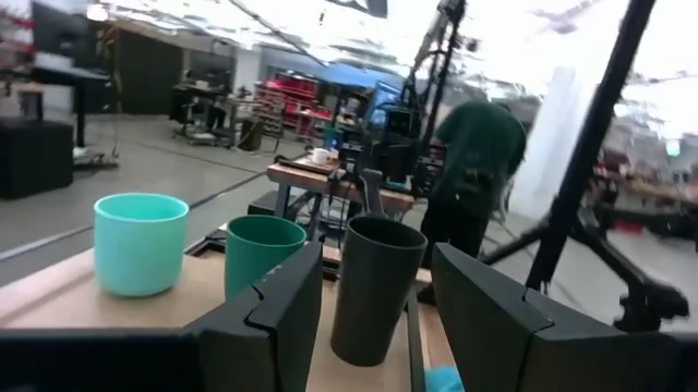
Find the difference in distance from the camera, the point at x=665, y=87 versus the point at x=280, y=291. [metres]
Just about 4.26 m.
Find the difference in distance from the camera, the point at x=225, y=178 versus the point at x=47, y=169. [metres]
Just about 1.54 m.
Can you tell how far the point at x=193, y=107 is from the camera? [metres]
The depth is 5.72 m.
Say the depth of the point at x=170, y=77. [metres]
Maybe 5.48 m.
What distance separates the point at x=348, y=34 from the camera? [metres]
Maybe 5.23 m.
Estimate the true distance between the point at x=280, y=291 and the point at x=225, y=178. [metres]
It comes to 4.60 m.
